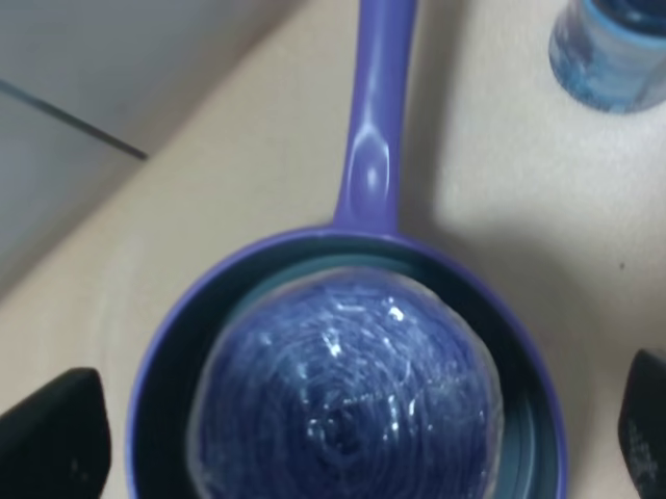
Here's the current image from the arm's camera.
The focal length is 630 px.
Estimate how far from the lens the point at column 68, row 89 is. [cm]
Its depth is about 22.7cm.
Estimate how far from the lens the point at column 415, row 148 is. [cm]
Its depth is about 24.3cm.
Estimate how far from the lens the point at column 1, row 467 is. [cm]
Its depth is about 8.7cm.
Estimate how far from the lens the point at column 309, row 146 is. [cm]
Its depth is about 25.2cm.
